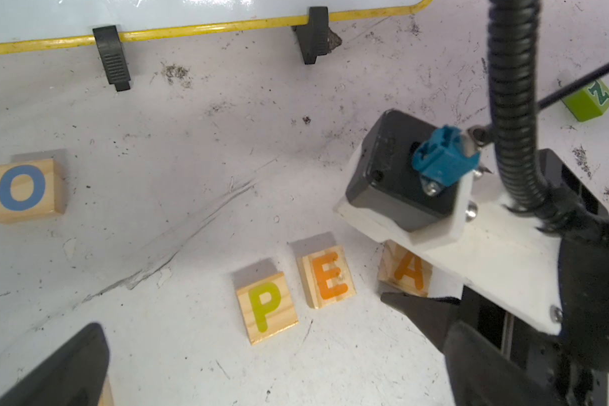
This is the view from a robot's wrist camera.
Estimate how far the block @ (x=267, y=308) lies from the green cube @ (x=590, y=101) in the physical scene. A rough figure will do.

Roughly 13 inches.

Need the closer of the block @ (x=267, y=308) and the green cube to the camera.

The block.

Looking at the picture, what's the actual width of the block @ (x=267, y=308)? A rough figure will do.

Roughly 1 inch.

